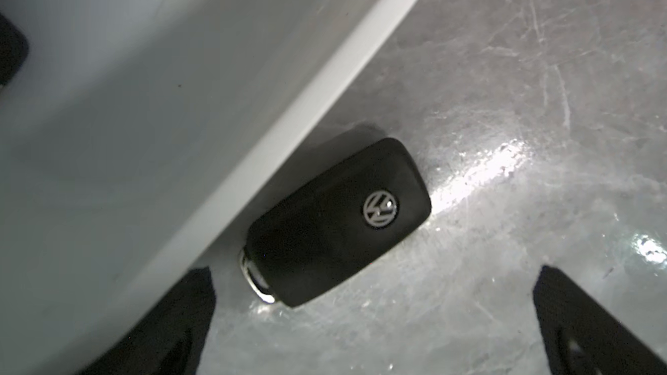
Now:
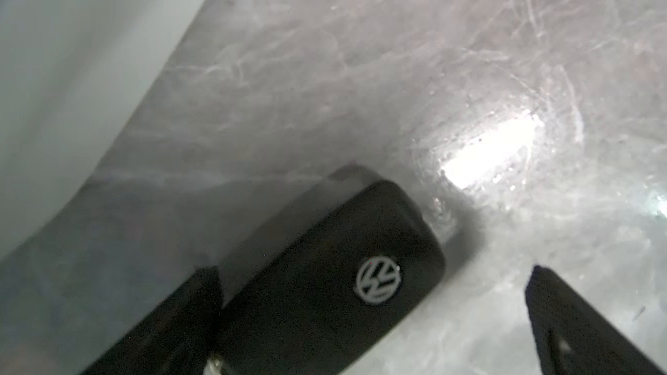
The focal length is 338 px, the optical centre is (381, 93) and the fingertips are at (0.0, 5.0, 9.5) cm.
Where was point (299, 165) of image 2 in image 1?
[357, 119]
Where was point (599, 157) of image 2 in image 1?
[581, 140]
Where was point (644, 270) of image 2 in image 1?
[612, 237]
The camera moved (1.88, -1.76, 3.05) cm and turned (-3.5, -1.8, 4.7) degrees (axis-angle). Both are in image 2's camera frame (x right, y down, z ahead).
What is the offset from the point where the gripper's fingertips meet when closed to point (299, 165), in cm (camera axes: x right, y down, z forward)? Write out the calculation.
Match in image 1: (357, 119)
Lens distortion: small
Corrected for the turn = (357, 119) rotated by (3.5, 1.8, -4.7) degrees = (369, 100)
Parallax in x = 369 − 299 = 70 px
Pixels from centre = 369 − 381 = -12 px
Depth = (focal length × move right − pixels from centre × move ahead) / parallax = (338 × 1.88 − (-12) × 3.05) / 70 = (635.44 − (-36.6)) / 70 = 672.04 / 70 = 9.6 cm
Right of the camera = (x − centre x) × depth / focal length = (299 − 381) × 9.6 / 338 = -2.3 cm
Down from the camera = (y − centre y) × depth / focal length = (165 − 93) × 9.6 / 338 = 2.0 cm
Offset = (right, down, depth) − fingertips = (-2.3, 2.0, 9.6) − (0.0, 5.0, 9.5) = (-2.3, -3.0, 0.1) cm
Between the fingers? no
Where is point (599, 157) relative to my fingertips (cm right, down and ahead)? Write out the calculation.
Match in image 1: (581, 140)
Lens distortion: small
Corrected for the turn = (581, 140) rotated by (3.5, 1.8, -4.7) degrees = (597, 103)
Parallax in y = 103 − 157 = -54 px
Pixels from centre = 103 − 93 = 10 px
Depth = (focal length × move down − pixels from centre × move ahead) / parallax = (338 × (-1.76) − 10 × 3.05) / (-54) = (-594.88 − 30.5) / (-54) = -625.38 / (-54) = 11.6 cm
Right of the camera = (x − centre x) × depth / focal length = (599 − 381) × 11.6 / 338 = 7.5 cm
Down from the camera = (y − centre y) × depth / focal length = (157 − 93) × 11.6 / 338 = 2.2 cm
Offset = (right, down, depth) − fingertips = (7.5, 2.2, 11.6) − (0.0, 5.0, 9.5) = (7.5, -2.8, 2.1) cm
Between the fingers? no
